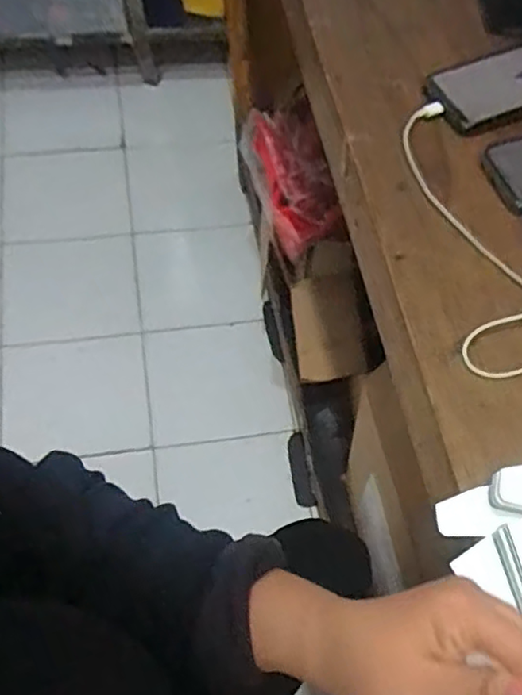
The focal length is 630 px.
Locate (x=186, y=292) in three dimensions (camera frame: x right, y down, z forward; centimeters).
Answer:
(-16.0, -9.9, 161.9)

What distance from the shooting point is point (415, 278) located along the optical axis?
557 millimetres

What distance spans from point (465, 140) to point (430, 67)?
93 mm

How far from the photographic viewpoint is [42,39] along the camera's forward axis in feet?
6.610

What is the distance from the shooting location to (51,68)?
6.757ft

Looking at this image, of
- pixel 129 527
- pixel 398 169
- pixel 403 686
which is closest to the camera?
pixel 403 686

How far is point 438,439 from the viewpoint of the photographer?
0.488m

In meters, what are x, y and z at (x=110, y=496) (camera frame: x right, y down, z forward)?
(-0.087, 0.092, 0.378)

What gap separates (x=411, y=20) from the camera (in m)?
0.742

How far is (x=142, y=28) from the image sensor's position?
201.3 cm

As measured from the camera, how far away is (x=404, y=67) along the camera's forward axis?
2.305 feet

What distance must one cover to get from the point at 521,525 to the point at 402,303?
216mm

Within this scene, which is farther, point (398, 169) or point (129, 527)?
point (398, 169)

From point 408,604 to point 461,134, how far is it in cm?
51.9

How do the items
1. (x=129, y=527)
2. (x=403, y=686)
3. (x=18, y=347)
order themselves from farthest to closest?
1. (x=18, y=347)
2. (x=129, y=527)
3. (x=403, y=686)

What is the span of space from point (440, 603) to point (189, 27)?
2037mm

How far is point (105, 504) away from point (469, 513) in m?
0.236

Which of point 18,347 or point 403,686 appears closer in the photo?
point 403,686

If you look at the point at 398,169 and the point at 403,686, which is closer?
the point at 403,686

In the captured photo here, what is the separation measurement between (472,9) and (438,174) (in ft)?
0.815

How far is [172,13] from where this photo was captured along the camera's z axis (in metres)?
2.136

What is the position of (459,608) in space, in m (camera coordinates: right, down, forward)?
(0.087, 0.114, 0.248)

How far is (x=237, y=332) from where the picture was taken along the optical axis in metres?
1.534
